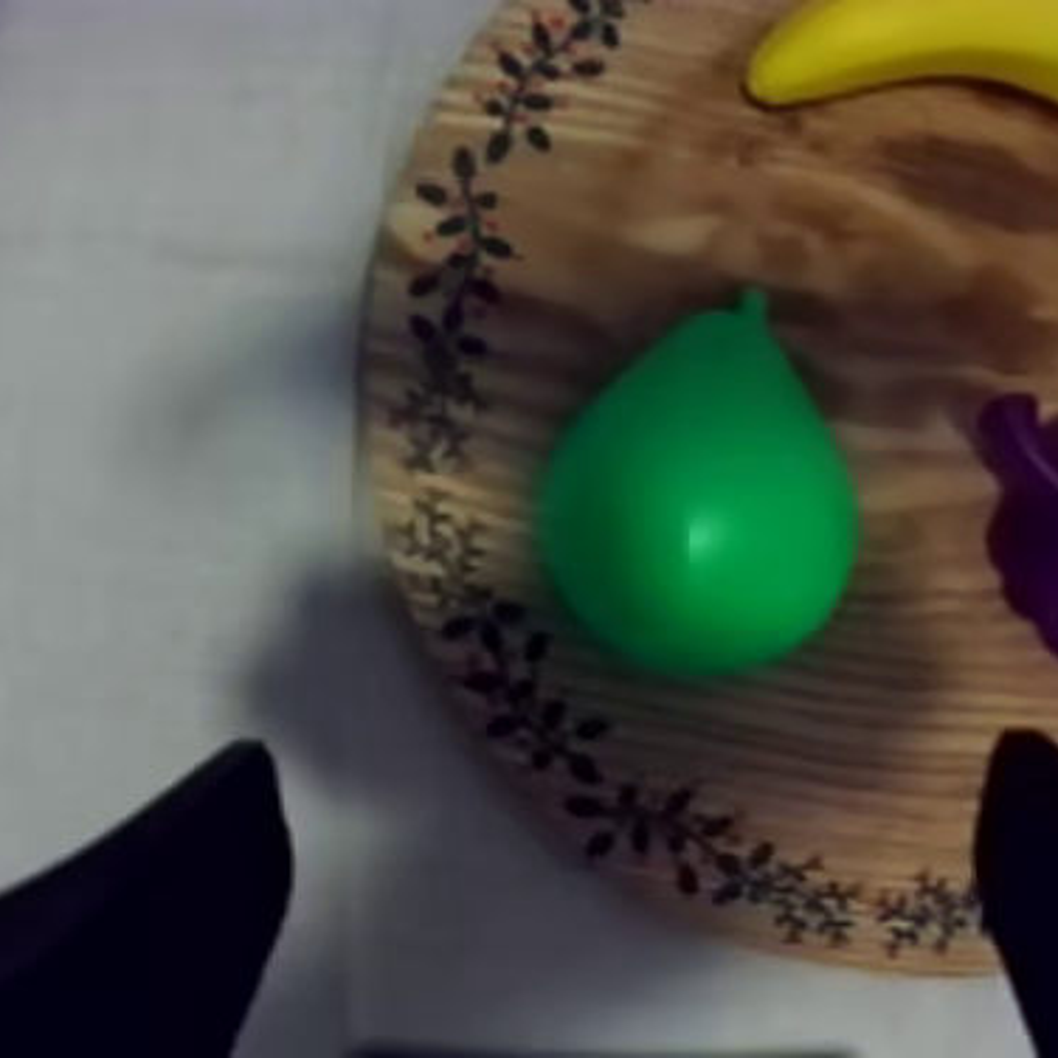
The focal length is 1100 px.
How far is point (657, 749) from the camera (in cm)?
24.7
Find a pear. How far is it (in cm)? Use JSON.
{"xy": [702, 513], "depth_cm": 19.8}
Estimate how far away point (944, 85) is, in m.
0.27
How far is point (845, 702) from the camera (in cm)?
25.8
